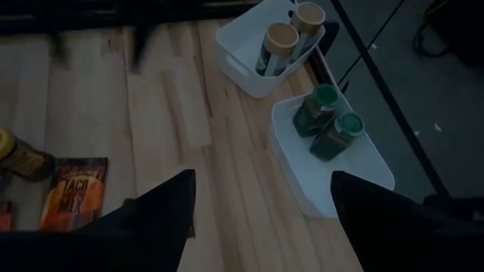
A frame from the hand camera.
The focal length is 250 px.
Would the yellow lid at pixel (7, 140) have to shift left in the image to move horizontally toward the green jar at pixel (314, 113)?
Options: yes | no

no

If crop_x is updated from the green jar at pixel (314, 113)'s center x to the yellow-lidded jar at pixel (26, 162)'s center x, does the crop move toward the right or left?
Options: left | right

left

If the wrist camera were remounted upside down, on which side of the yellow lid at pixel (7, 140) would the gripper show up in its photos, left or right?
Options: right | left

left

